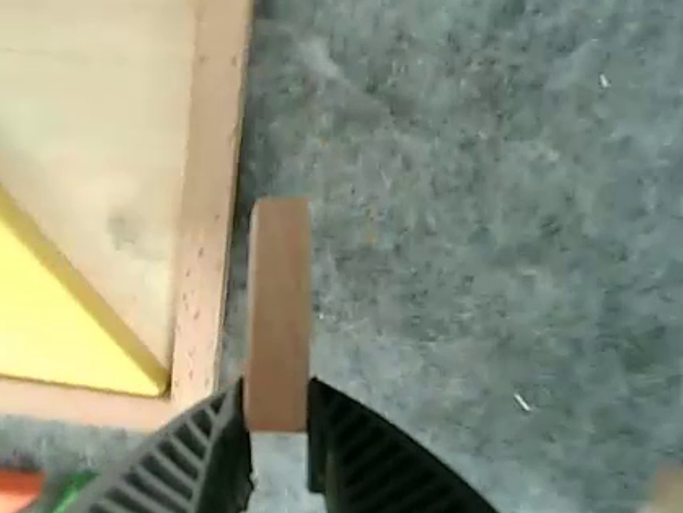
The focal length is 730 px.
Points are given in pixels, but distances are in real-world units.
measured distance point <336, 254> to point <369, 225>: 0.4 inches.
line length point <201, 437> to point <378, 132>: 3.1 inches.
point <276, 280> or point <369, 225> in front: Point <276, 280>.
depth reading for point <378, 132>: 6.2 inches.
